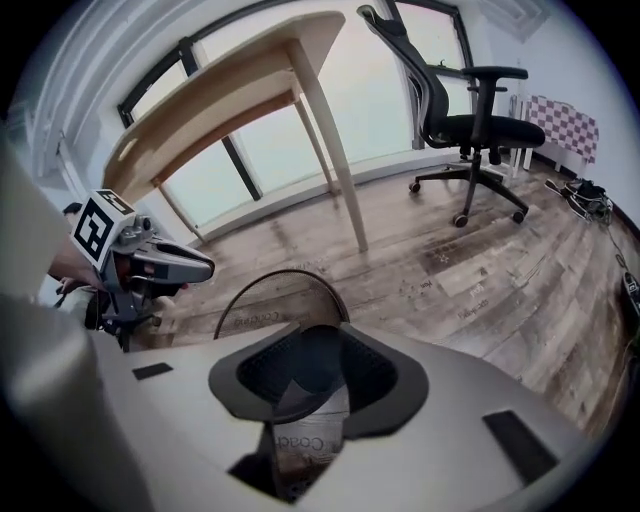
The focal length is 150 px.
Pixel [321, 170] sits 129.2 cm from the camera.
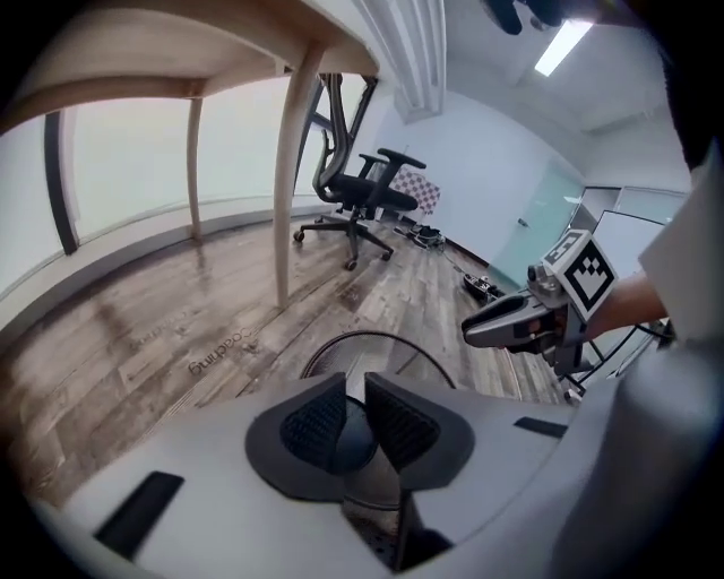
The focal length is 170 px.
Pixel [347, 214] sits 122.7 cm from the camera.
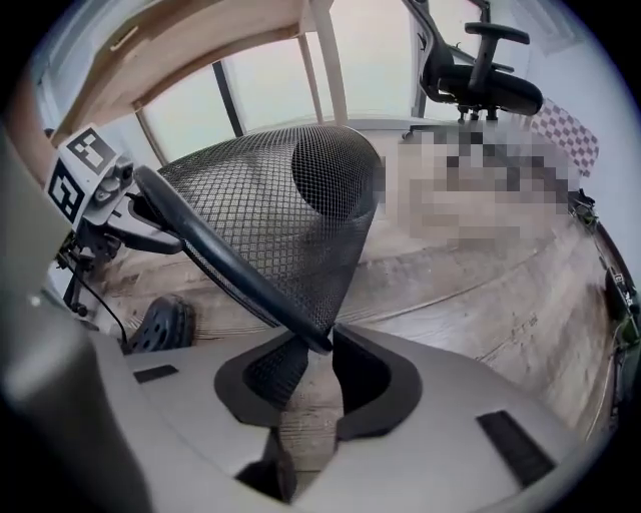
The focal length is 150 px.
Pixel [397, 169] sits 47.7 cm from the camera.
